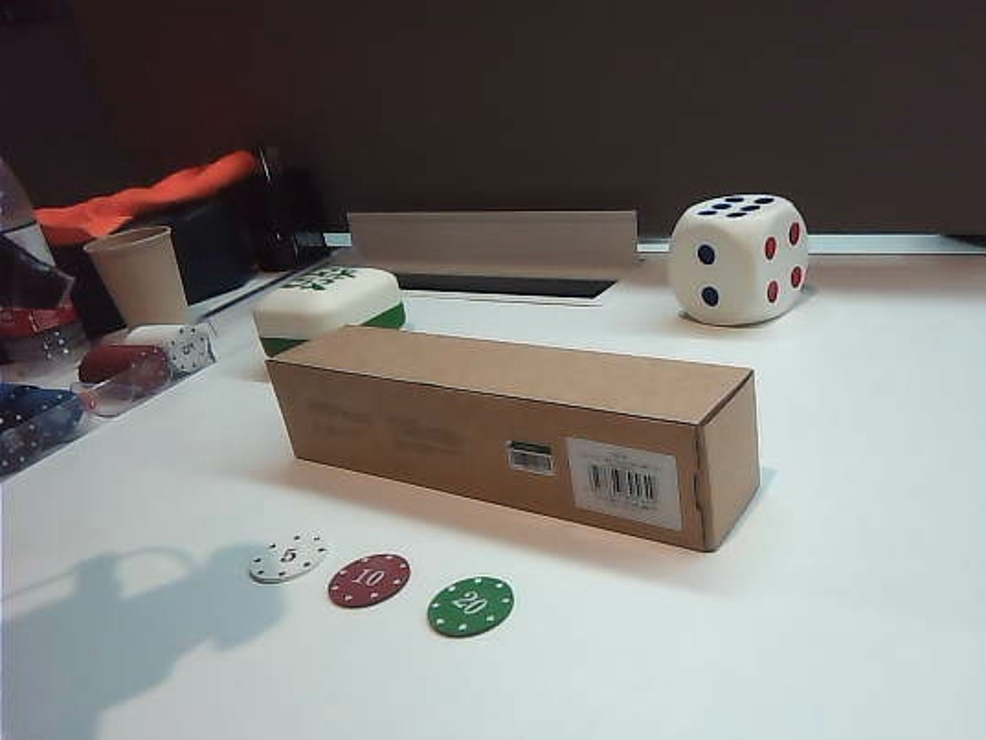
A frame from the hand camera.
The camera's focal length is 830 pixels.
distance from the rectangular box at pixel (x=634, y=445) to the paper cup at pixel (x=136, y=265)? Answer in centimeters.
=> I get 59.5 centimeters.
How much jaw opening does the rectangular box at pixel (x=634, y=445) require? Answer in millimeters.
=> About 89 millimeters.
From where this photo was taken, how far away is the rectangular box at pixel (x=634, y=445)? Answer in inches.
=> The rectangular box at pixel (x=634, y=445) sits about 15.0 inches away.
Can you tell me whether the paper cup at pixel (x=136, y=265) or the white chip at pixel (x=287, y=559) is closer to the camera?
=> The closer one is the white chip.
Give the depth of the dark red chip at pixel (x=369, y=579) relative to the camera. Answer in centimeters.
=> It's roughly 40.2 centimeters from the lens.
